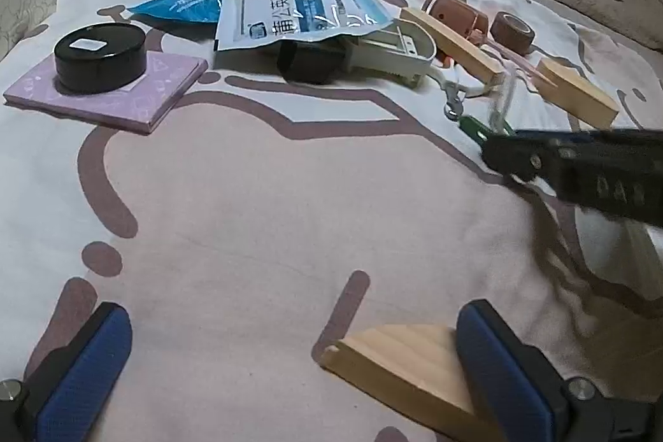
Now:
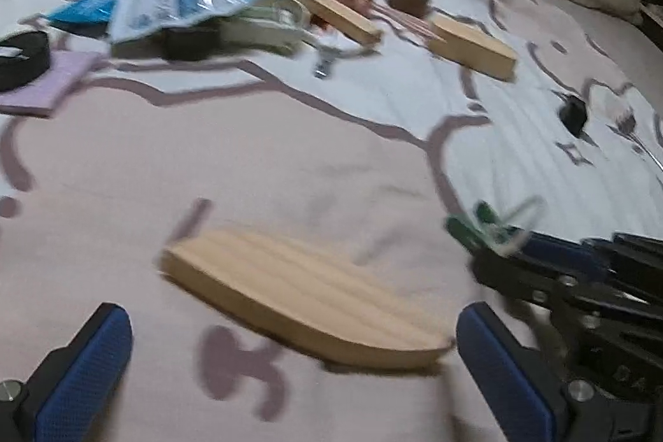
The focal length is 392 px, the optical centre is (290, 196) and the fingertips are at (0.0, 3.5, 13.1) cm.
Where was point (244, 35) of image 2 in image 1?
[372, 61]
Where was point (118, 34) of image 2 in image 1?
[228, 41]
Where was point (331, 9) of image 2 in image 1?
[452, 41]
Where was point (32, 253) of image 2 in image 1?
[145, 328]
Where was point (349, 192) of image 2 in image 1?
[503, 267]
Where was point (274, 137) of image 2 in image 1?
[425, 192]
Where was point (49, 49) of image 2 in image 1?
[144, 48]
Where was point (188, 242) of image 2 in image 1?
[362, 334]
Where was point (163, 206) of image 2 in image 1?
[314, 278]
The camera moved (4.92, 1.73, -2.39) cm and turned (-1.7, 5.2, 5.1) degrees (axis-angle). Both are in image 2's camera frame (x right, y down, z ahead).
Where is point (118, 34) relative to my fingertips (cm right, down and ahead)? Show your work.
Match in image 1: (228, 41)
Lens distortion: too large to triangulate
Estimated depth ~ 21.4 cm
Right of the camera ~ -10.8 cm
Down from the camera ~ -10.1 cm
From the fingertips = (right, down, depth) - fingertips = (-10.8, -10.1, 21.4) - (0.0, 3.5, 13.1) = (-10.8, -13.6, 8.3) cm
Between the fingers? no
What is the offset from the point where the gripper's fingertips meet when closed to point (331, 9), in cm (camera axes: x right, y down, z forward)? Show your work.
Match in image 1: (452, 41)
Lens distortion: too large to triangulate
Estimated depth ~ 27.2 cm
Right of the camera ~ 3.1 cm
Down from the camera ~ -14.1 cm
From the fingertips = (right, down, depth) - fingertips = (3.1, -14.1, 27.2) - (0.0, 3.5, 13.1) = (3.1, -17.6, 14.1) cm
Between the fingers? no
